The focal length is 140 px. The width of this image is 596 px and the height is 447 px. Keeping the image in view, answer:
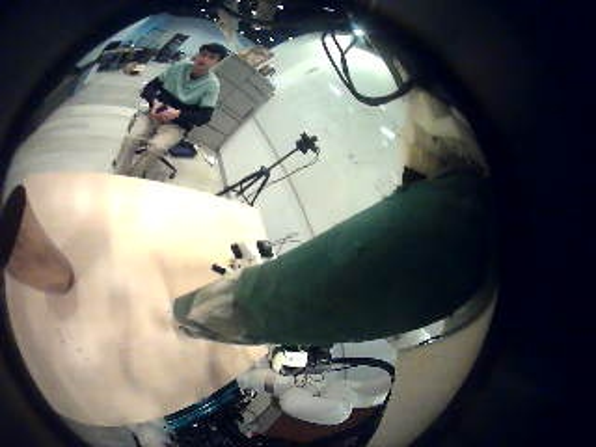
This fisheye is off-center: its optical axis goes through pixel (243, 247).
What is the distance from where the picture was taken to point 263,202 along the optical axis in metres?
1.44

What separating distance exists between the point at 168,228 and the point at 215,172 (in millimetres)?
1796

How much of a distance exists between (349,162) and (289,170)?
55.5cm

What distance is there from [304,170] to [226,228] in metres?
1.01

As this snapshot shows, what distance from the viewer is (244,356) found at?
1.498 ft

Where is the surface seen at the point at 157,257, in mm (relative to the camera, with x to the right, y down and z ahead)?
(-265, 30, 375)

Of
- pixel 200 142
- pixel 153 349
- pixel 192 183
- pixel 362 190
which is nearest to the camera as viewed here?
pixel 153 349

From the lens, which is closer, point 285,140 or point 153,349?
point 153,349

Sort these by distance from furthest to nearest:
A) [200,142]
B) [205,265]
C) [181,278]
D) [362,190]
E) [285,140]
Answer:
[200,142] > [285,140] > [362,190] > [205,265] > [181,278]

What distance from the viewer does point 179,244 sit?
0.45 m

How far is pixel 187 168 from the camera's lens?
1501mm

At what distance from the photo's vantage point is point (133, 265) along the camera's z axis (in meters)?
0.32

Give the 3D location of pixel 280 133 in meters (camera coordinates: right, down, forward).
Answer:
(0.389, -1.295, 1.258)

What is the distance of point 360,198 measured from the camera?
0.81 m

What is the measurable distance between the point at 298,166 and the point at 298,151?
0.17 m

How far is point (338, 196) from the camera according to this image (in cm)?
94.1

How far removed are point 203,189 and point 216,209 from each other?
115.9 cm

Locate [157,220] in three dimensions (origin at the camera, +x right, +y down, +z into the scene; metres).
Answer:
(-0.292, -0.090, 0.410)

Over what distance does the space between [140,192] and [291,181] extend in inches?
48.73

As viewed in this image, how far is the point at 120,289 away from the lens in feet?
0.89

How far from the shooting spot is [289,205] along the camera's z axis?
1.25 m

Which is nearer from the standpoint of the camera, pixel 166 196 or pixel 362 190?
pixel 166 196

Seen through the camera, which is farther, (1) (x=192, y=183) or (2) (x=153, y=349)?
(1) (x=192, y=183)
